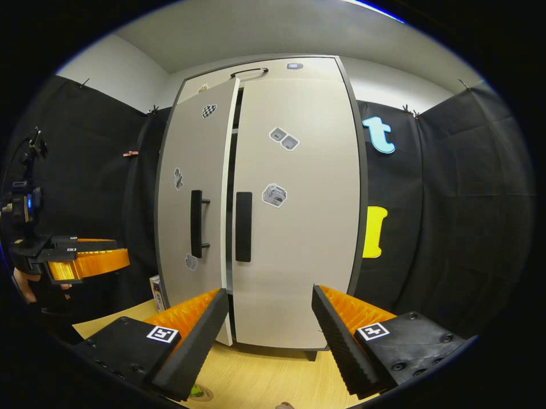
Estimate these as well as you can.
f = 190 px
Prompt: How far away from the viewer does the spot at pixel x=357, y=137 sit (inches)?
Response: About 12.2 in

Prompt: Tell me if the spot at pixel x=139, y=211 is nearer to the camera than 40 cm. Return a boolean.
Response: False

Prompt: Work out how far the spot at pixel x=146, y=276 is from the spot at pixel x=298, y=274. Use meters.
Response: About 0.988 m

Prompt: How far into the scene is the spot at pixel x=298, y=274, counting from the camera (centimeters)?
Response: About 31.5 cm

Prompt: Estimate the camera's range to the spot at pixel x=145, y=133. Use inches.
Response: About 33.1 in

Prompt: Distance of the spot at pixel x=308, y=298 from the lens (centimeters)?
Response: About 30.9 cm

